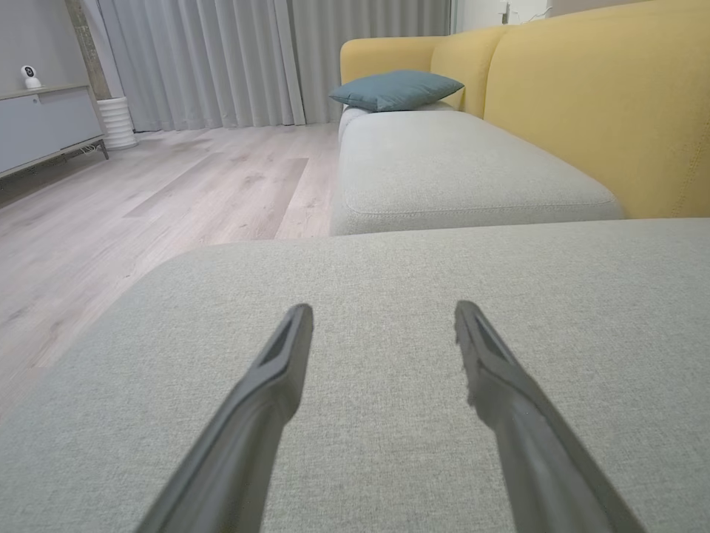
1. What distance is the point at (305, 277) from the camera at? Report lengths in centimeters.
38.9
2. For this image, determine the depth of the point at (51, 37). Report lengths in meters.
2.653
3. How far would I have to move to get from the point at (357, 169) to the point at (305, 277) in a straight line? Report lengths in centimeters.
51.4
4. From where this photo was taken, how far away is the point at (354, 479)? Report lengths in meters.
0.198
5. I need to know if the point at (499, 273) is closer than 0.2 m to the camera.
no
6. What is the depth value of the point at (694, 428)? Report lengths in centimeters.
19.6
